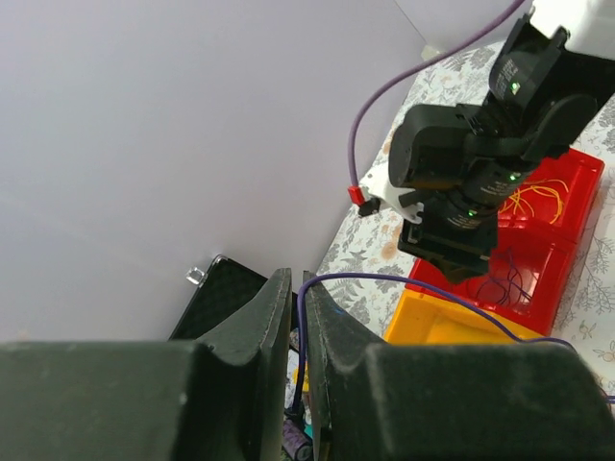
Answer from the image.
farthest of the spot at pixel (274, 110) and the spot at pixel (416, 37): The spot at pixel (416, 37)
lens-to-spot at pixel (164, 132) distance: 26.0 inches
front-most of the spot at pixel (595, 75), the spot at pixel (115, 300): The spot at pixel (595, 75)
the spot at pixel (47, 264) depth estimate: 23.4 inches
the spot at pixel (317, 73) range from camera: 31.9 inches
the spot at pixel (595, 75) → the spot at pixel (47, 264) length: 27.9 inches
